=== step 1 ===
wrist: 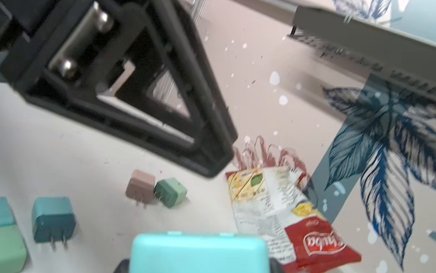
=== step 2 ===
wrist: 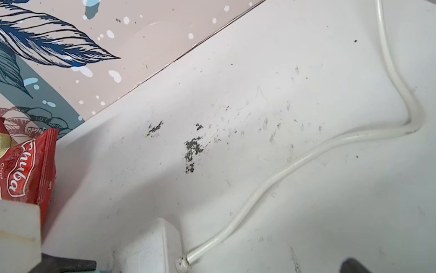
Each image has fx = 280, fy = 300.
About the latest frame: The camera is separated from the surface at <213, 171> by 29.4 cm.
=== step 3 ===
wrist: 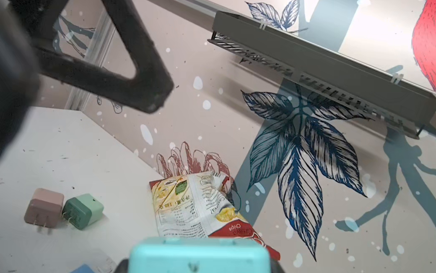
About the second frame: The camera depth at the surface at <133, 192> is 33.5 cm.
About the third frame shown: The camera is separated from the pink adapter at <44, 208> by 37.6 cm.
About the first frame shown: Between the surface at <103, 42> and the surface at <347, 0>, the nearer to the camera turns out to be the surface at <103, 42>.
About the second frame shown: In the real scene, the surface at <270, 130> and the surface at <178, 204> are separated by 11.6 cm, point to point.
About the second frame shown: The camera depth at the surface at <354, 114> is 25.3 cm.
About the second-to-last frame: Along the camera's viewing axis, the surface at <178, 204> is 29.1 cm out.
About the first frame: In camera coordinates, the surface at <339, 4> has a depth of 67.0 cm.
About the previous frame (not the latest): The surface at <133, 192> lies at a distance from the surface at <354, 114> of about 24.6 cm.
